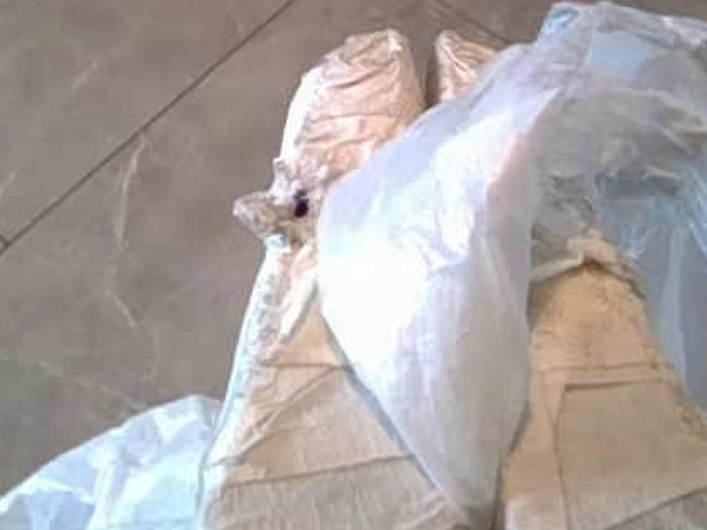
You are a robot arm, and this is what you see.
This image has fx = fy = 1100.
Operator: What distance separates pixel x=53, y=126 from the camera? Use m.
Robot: About 0.891 metres.
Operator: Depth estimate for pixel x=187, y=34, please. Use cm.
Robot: About 94.1 centimetres.
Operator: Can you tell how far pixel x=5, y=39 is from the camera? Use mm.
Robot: About 935 millimetres.
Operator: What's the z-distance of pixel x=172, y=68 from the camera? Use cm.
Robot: About 92.4 centimetres.
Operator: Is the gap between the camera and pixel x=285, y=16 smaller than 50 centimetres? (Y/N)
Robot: N.
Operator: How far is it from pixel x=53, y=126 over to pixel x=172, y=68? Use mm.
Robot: About 111 millimetres.
